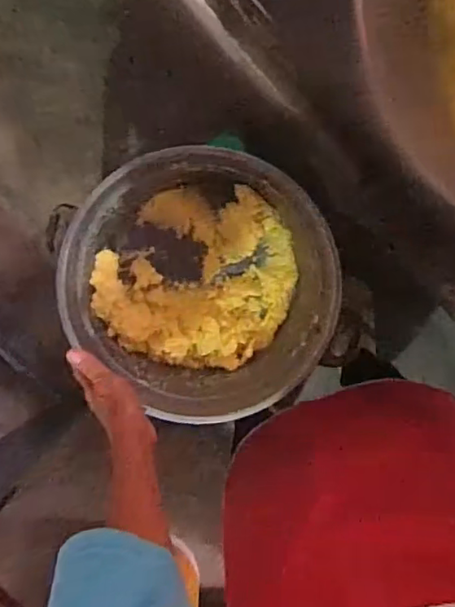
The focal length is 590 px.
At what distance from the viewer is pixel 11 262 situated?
1286 millimetres

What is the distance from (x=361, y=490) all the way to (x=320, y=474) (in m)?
0.055

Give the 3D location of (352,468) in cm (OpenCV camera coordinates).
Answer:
(15.1, 19.8, 71.8)

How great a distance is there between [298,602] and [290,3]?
0.653 meters

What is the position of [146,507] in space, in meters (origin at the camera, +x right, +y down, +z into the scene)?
(-0.077, 0.195, 0.582)

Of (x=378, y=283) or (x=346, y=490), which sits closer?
(x=346, y=490)

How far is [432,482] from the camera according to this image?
0.666 m

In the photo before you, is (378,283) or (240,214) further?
(378,283)

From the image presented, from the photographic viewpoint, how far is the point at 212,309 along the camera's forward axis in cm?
74.7

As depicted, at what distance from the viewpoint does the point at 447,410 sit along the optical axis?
78.0 cm

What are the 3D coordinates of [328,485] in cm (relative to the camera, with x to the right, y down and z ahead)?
(11.9, 21.2, 70.1)

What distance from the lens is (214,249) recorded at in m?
0.765

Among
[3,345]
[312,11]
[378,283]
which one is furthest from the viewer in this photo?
[3,345]

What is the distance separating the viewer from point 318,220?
665 mm

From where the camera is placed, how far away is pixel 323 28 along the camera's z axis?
689 mm

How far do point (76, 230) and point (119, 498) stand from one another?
289 millimetres

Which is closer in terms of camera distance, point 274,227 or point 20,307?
point 274,227

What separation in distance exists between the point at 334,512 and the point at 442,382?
61.8cm

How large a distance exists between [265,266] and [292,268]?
3.6 cm

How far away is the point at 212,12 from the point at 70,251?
0.360 m

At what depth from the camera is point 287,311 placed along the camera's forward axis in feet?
2.547

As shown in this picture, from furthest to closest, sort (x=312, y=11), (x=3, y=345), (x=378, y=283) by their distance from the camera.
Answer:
1. (x=3, y=345)
2. (x=378, y=283)
3. (x=312, y=11)

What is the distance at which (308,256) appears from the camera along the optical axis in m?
0.716
